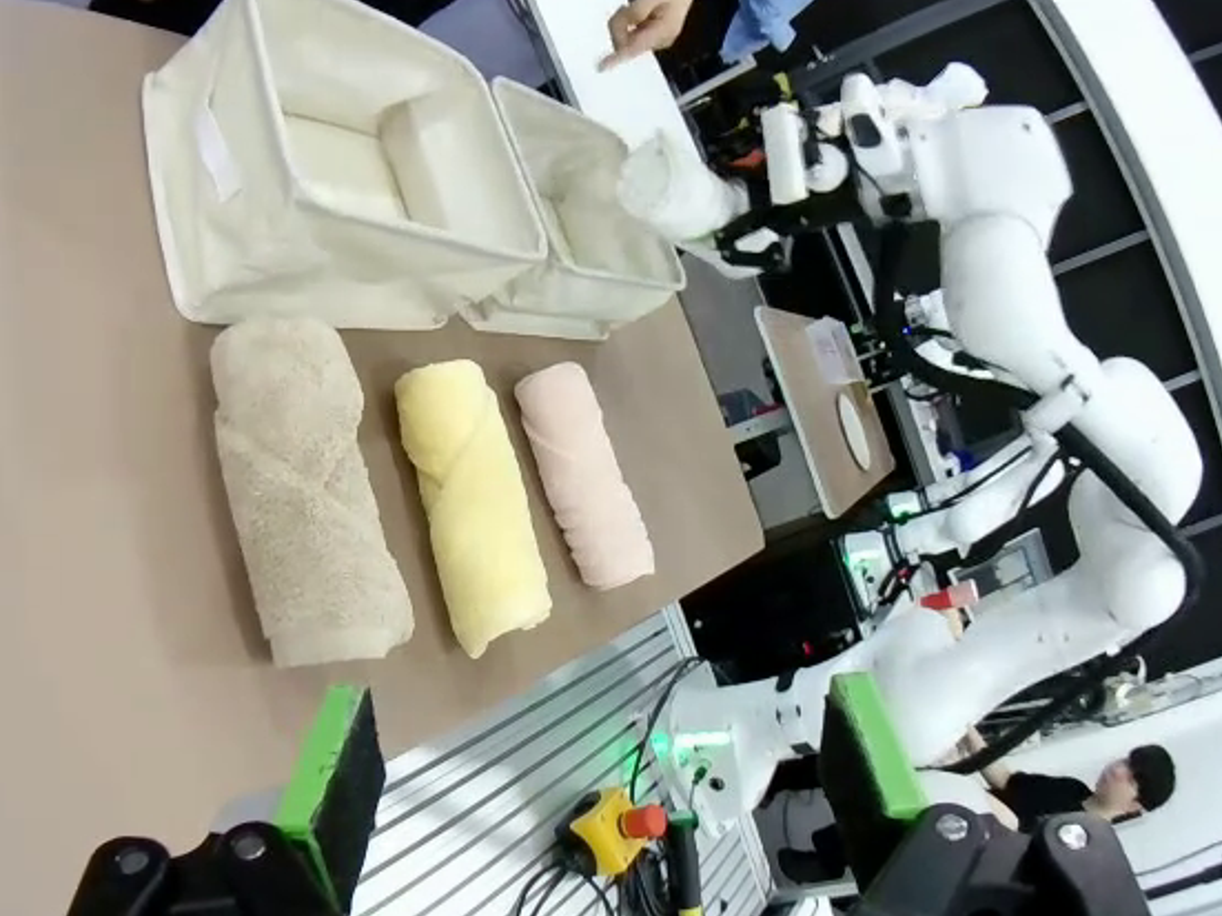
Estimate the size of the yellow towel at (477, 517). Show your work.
True span: about 20.3 cm
Edges: (437, 365), (508, 631)
Span in the image = sqrt((508 - 437)^2 + (631 - 365)^2) = 275 px
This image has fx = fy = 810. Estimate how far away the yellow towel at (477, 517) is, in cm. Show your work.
Depth = focal length * true span / span in the image = 810 * 20.3 / 275 = 59.8 cm
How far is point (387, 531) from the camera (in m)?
0.576
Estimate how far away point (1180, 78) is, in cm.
311.2
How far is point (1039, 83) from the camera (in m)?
3.631
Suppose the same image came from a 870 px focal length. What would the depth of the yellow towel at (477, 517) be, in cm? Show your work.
Depth = focal length * true span / span in the image = 870 * 20.3 / 275 = 64.2 cm
